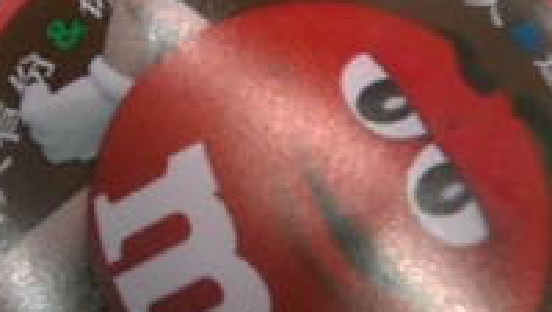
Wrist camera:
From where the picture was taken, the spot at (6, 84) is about six centimetres away.
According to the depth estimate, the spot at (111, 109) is six centimetres from the camera.
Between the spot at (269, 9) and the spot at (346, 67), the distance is one centimetre.
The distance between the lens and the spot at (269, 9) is seven centimetres.
